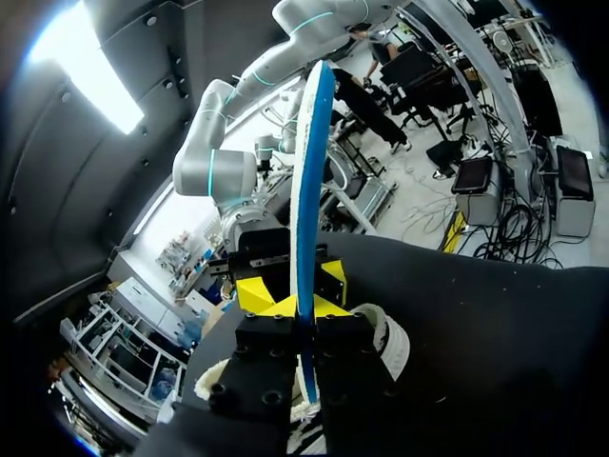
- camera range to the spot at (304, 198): 8.0cm
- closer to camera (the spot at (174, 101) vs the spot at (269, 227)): the spot at (269, 227)
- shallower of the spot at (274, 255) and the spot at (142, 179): the spot at (274, 255)
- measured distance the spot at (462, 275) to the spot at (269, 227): 23.2cm
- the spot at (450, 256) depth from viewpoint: 18.0cm
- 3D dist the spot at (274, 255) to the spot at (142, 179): 515.4cm
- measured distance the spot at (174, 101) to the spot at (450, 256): 434.5cm
